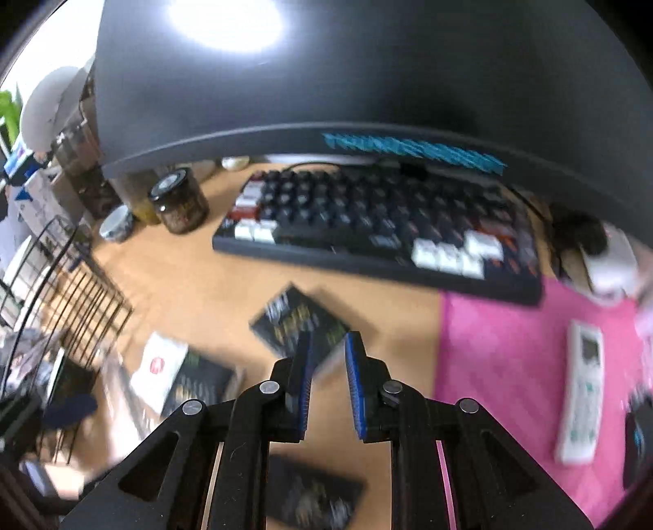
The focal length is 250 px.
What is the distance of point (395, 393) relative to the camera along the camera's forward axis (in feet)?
0.225

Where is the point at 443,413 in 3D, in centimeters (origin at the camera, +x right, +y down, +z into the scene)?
(3.6, 4.2, 6.2)

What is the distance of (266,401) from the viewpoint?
0.067 m

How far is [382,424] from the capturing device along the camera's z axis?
0.061m

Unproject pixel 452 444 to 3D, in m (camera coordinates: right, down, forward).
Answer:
(0.037, 0.050, 0.055)

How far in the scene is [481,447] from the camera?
0.146 ft

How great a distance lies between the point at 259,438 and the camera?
53 millimetres

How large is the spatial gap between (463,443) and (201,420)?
0.243 ft

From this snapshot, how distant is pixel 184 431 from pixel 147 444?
0.015 m

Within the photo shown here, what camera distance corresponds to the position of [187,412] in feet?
0.200

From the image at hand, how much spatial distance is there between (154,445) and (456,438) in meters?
0.087

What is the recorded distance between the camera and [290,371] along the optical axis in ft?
0.280

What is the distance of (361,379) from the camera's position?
0.078 metres

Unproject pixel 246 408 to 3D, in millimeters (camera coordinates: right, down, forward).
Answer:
(-23, 39, 63)

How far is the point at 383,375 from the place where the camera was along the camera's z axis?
0.266 feet
